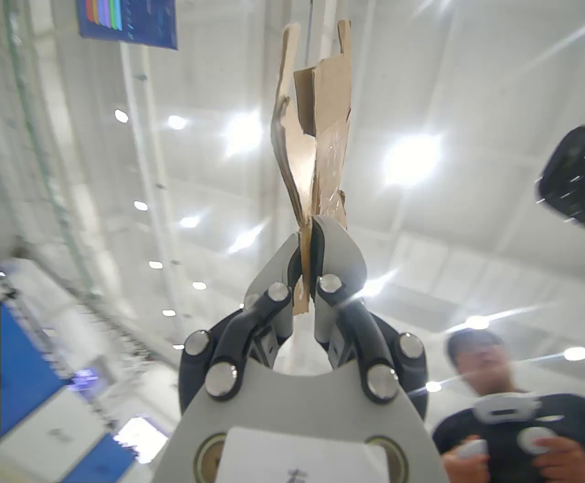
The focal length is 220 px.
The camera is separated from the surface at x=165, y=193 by 4335 mm.
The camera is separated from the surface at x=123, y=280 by 5165 mm.
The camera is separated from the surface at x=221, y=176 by 4210 mm.
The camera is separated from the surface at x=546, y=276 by 3178 mm.
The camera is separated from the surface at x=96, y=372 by 4579 mm.
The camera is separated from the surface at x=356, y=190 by 3826 mm.
